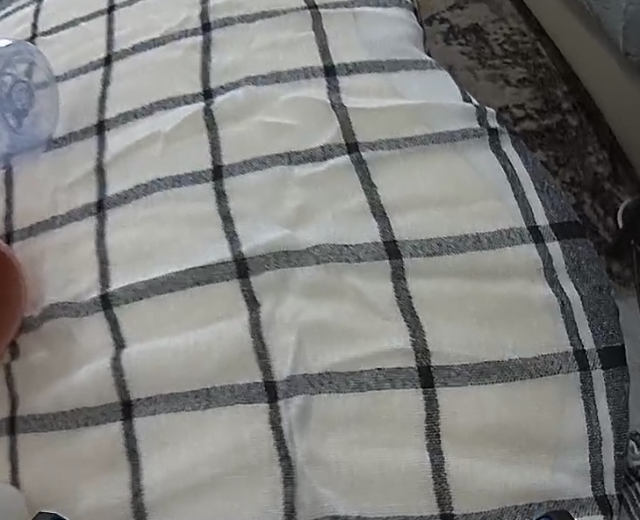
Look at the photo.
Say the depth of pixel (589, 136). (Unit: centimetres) In this image, the depth of pixel (589, 136) is roughly 77.1 centimetres.
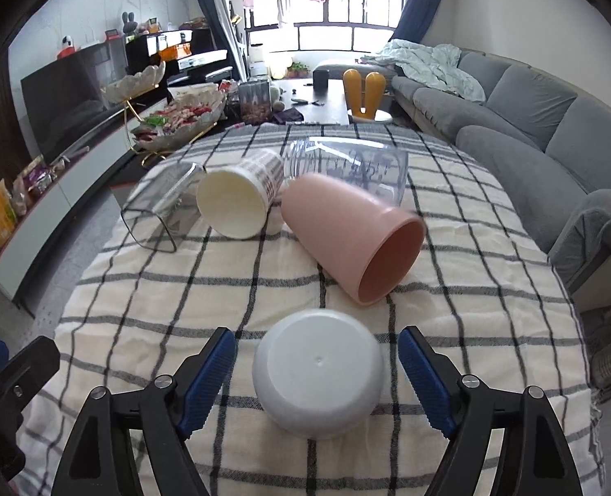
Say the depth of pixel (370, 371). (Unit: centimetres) In this image, the depth of pixel (370, 371) is roughly 9.2 centimetres.
